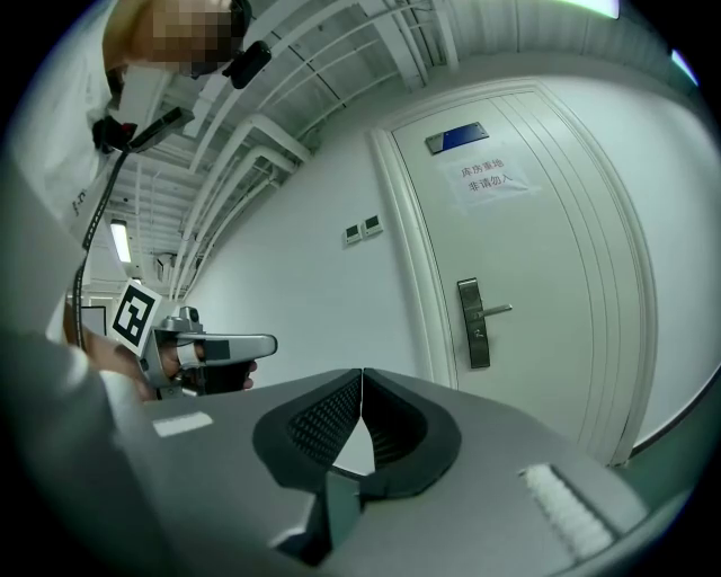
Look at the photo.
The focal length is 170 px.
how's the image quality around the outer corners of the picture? dark, with heavy fisheye distortion
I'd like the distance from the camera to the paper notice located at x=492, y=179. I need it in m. 0.507 m
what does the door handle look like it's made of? it looks like it's made of metal.
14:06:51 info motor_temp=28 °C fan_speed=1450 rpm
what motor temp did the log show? the log showed a motor temp of 28 °c.
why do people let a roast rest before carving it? resting lets the juices settle back into the meat so fewer run out when it's cut.
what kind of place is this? an indoor hallway with white walls
